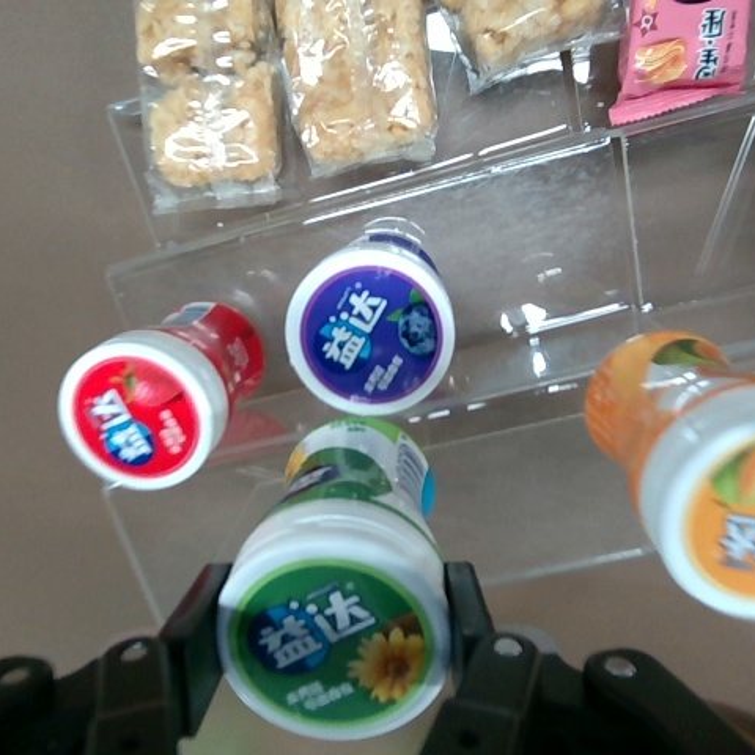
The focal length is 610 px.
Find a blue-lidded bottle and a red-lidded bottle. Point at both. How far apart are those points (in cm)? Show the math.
Blue-lidded bottle: at (370, 334), depth ≈ 19.4 cm
Red-lidded bottle: at (147, 409), depth ≈ 20.7 cm
Difference in the image plane ≈ 8.0 cm
Depth difference = 20.7 - 19.4 = 1.3 cm
Distance = sqrt(difference in the image plane^2 + depth difference^2) = sqrt(8.0^2 + 1.3^2) = 8.1 cm
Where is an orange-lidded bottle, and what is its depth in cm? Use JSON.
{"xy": [729, 489], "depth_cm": 13.5}
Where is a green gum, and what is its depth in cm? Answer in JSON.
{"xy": [335, 631], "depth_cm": 13.2}
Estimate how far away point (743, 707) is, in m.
0.430
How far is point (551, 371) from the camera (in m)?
0.364
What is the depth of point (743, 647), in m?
0.415
